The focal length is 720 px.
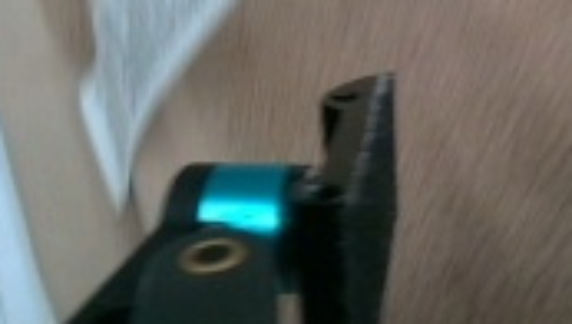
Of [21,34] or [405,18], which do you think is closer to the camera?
[405,18]

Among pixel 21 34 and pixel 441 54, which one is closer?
pixel 441 54

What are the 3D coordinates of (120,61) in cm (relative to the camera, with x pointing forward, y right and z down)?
(16.2, -3.4, -2.2)

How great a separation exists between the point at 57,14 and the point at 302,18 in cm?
5.6

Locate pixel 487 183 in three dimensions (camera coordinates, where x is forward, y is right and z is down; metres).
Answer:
(0.130, 0.037, 0.004)

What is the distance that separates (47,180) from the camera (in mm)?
154

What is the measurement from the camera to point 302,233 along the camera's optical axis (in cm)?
7.7

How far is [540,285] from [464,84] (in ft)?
0.14

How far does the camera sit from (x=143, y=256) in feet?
0.26

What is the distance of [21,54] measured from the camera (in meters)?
0.17

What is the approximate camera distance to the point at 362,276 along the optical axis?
0.268ft

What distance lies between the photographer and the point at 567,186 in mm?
125

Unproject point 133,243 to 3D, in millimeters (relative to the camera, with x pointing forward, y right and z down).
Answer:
(143, -27, 15)

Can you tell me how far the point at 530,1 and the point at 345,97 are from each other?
0.224 ft

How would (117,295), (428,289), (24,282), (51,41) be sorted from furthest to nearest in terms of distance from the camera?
1. (51,41)
2. (24,282)
3. (428,289)
4. (117,295)

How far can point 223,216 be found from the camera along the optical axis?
0.263 ft

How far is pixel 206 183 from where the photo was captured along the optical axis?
0.275ft

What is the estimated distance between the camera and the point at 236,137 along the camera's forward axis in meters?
0.14

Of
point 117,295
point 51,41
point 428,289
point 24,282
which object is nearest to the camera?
point 117,295

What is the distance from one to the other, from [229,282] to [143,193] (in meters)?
0.08

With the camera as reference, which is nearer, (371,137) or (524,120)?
(371,137)

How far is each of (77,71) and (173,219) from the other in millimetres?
92

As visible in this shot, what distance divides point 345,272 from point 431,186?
6.0 centimetres
